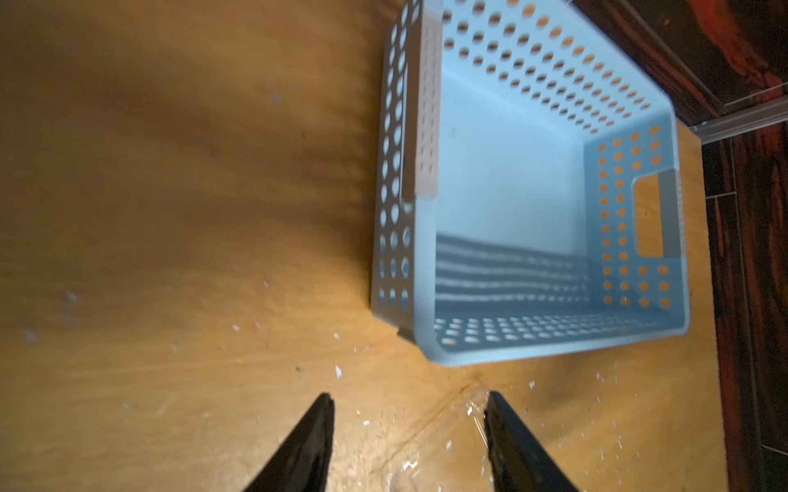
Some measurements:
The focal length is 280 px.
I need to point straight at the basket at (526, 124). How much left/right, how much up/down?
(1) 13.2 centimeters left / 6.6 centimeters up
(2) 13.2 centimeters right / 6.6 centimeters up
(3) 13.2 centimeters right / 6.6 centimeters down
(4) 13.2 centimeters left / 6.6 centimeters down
(2)
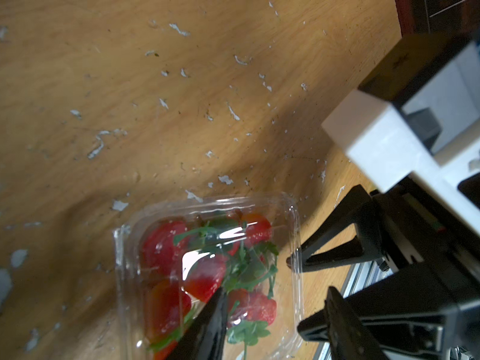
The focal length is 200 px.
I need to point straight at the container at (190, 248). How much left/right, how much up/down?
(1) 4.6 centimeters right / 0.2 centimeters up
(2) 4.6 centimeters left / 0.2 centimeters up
(2)
